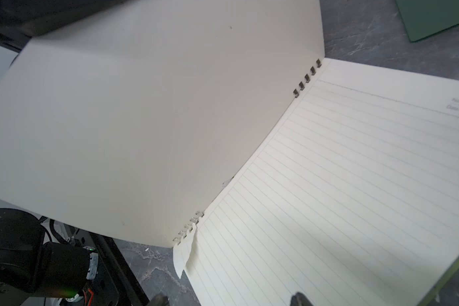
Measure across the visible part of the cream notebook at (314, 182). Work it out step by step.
Physical size: about 24.8 cm
Endpoints: (78, 22), (445, 271)
Size in the image = sqrt((445 - 78)^2 + (271 - 22)^2) = 443 px
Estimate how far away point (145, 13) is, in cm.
13.1
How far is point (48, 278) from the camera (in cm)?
26.8
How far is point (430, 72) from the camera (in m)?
0.180
